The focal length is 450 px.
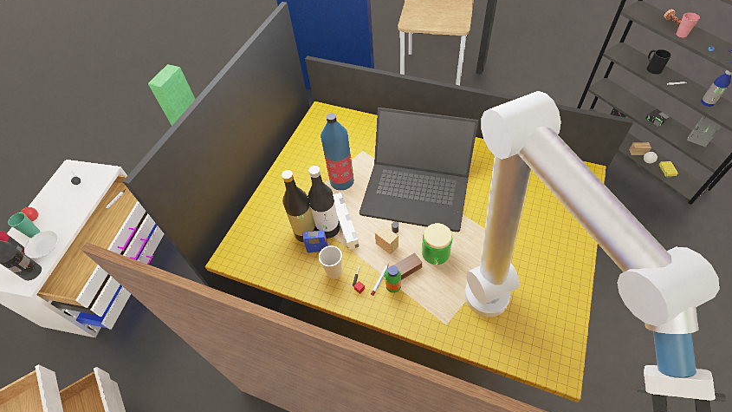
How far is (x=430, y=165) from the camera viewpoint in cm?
157.8

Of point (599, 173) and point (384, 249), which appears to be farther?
point (599, 173)

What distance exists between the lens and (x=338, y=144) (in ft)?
4.586

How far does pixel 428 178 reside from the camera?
5.164 feet

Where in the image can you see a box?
(386, 239)

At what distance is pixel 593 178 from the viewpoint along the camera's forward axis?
2.514 ft

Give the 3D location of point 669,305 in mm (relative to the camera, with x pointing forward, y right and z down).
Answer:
(687, 469, 154)

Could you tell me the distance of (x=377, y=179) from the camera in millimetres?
1586

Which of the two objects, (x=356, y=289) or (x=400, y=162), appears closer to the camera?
(x=356, y=289)

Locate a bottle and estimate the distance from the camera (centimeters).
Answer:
[322, 205], 132.1 centimeters

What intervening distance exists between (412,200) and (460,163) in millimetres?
214

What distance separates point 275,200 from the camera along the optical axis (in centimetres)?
157.6

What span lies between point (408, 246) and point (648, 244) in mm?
778

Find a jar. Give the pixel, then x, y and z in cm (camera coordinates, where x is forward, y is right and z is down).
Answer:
(437,244), at (130.3, 20.8, 11.1)

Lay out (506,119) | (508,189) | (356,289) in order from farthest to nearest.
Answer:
(356,289)
(508,189)
(506,119)

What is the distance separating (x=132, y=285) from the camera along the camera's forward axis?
42.72 inches

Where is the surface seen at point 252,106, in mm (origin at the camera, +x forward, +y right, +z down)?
(1518, -386, -339)

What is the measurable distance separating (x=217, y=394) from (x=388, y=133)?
1376 millimetres

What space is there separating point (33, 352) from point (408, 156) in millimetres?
2033

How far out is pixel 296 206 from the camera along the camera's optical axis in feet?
4.307
